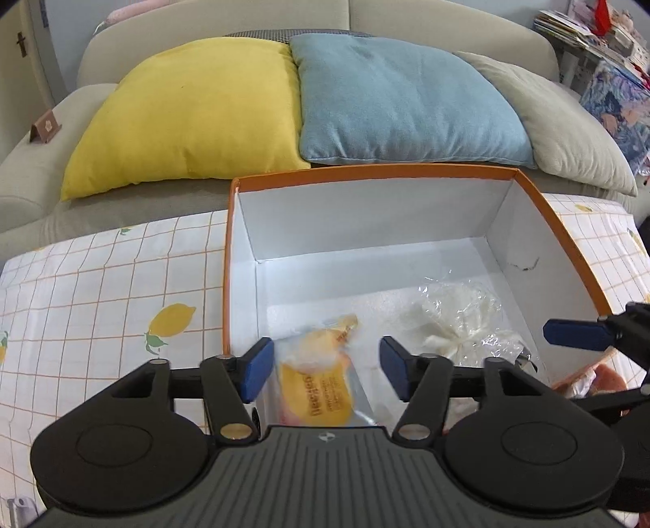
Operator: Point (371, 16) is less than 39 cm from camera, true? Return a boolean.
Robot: False
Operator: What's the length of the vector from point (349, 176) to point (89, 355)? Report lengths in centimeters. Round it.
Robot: 33 cm.
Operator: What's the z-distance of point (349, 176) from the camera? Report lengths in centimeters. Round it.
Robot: 25 cm.
